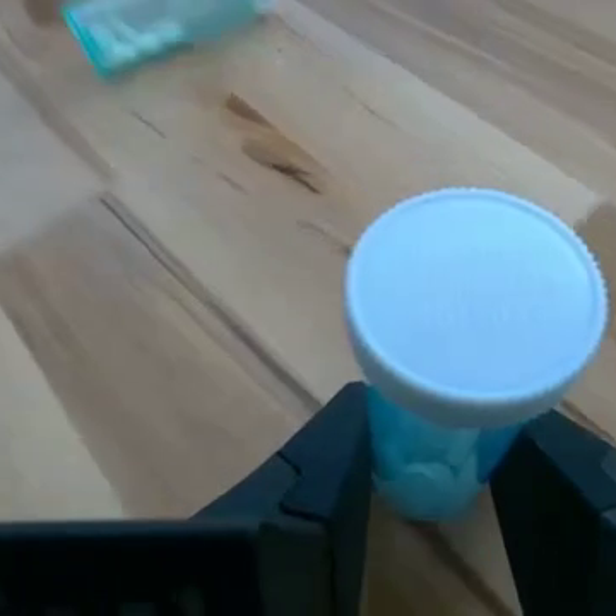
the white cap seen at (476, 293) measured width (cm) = 2.5
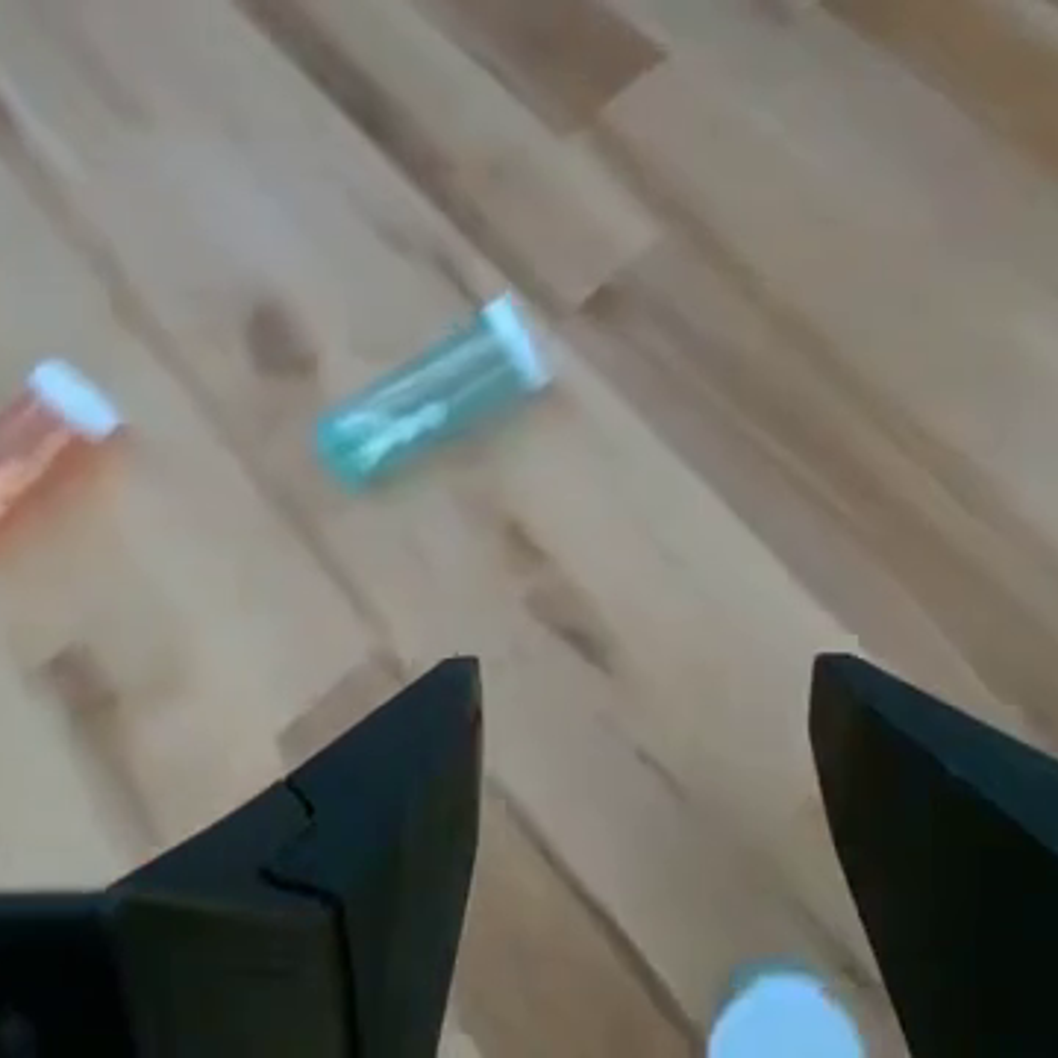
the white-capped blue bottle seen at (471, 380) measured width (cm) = 2.4
